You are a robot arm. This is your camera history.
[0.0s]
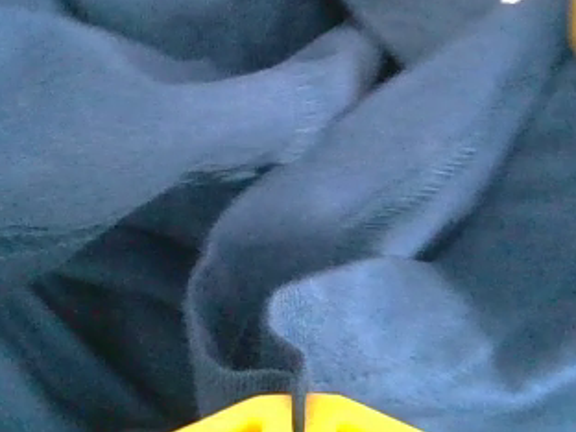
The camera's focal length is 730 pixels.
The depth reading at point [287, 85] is 12.4 centimetres.
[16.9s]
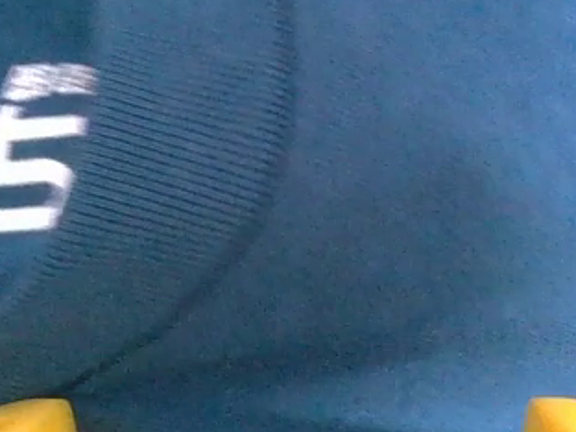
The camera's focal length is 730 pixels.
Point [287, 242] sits 9.9 centimetres from the camera.
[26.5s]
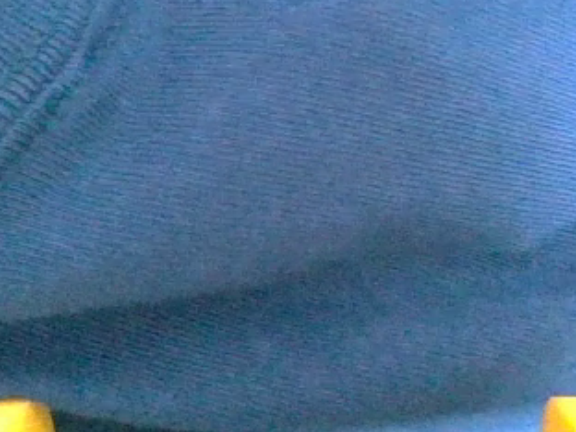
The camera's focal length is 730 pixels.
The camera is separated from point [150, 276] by 9.9 centimetres.
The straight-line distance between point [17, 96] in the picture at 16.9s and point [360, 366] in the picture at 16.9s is 6.1 centimetres.
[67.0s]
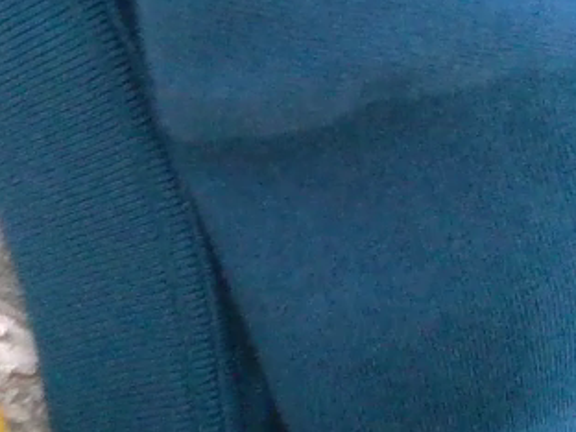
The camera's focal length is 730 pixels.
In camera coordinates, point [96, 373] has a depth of 9.5 centimetres.
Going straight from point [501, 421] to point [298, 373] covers 3.0 centimetres.
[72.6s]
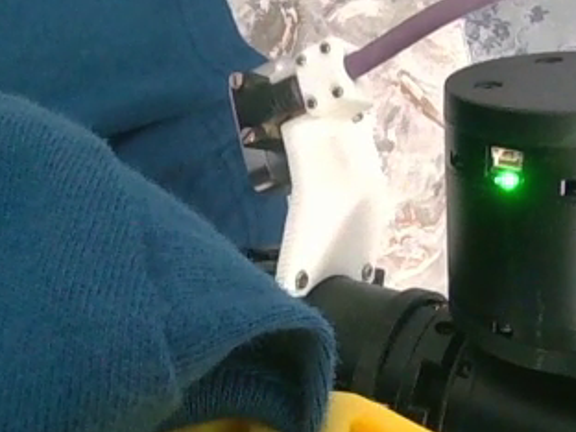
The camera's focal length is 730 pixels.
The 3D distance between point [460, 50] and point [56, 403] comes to 42.2 centimetres.
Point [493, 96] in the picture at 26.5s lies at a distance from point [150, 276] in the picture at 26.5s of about 5.3 centimetres.
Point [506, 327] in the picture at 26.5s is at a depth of 11.1 centimetres.
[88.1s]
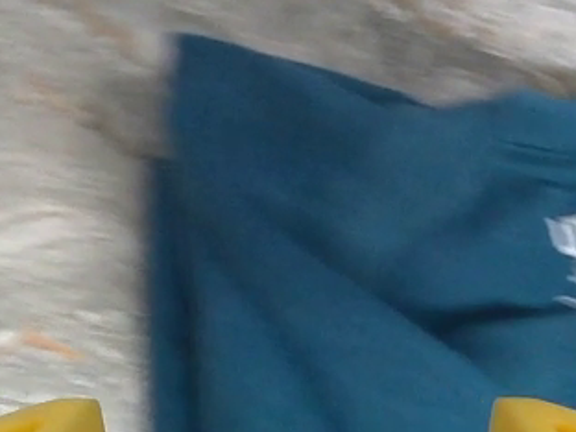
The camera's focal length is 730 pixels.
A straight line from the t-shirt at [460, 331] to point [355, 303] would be 3.7 centimetres long.
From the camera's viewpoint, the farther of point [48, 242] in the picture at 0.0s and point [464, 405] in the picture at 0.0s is point [464, 405] in the picture at 0.0s.
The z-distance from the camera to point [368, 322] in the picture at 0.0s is 13.0 centimetres.
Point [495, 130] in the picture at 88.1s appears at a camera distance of 20.4 centimetres.
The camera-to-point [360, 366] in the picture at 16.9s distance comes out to 10.8 centimetres.
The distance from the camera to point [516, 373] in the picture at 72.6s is 17.6 centimetres.
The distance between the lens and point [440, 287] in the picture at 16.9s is 10.8 centimetres.
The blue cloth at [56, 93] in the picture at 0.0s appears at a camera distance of 9.8 centimetres.
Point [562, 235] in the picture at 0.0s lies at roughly 15.4 centimetres from the camera.
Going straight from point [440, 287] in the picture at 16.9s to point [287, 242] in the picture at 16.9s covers 2.5 centimetres.
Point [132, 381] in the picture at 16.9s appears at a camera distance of 10.2 centimetres.
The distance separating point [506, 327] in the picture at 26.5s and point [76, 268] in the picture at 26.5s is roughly 6.3 centimetres.
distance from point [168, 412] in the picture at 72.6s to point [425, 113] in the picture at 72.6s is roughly 37.8 centimetres
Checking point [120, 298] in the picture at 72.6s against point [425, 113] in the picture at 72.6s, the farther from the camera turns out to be point [425, 113] in the picture at 72.6s.
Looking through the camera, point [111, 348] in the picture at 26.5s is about 10.5 centimetres away.
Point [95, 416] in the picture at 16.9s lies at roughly 10.2 centimetres from the camera.
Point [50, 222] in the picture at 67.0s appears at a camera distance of 9.1 centimetres.
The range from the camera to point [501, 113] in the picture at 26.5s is 10.1 centimetres.
